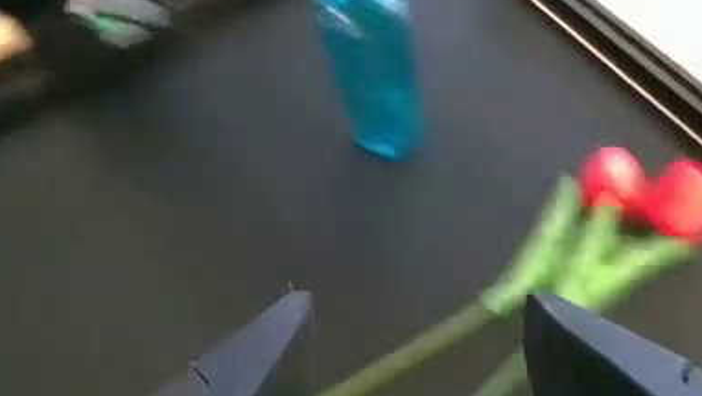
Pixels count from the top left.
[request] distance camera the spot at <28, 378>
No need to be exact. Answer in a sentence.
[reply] It's 401 millimeters away.
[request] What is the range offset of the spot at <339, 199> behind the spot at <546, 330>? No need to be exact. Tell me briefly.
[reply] About 336 millimeters further away.
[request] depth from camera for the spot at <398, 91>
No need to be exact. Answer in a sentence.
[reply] It's about 396 millimeters away.
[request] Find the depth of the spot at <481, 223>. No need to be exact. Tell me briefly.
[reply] Maybe 395 millimeters.
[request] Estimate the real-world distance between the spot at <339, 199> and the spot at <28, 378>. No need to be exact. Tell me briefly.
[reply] ~241 millimeters
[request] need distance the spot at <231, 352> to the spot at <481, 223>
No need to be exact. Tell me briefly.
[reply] Looks like 334 millimeters.
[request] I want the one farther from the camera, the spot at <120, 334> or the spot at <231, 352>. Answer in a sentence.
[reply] That's the spot at <120, 334>.
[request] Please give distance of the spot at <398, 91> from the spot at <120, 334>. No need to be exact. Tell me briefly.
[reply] Roughly 247 millimeters in a straight line.
